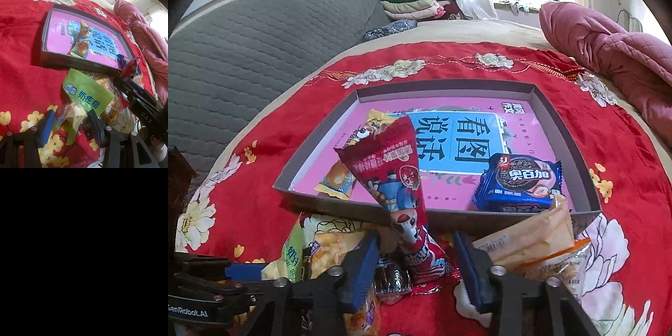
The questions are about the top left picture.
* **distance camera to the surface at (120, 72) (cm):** 18.2
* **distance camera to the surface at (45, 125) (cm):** 7.3
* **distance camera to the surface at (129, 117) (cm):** 18.7
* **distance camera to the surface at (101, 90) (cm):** 12.2
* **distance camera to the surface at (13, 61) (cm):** 9.3
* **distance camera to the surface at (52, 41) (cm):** 14.4
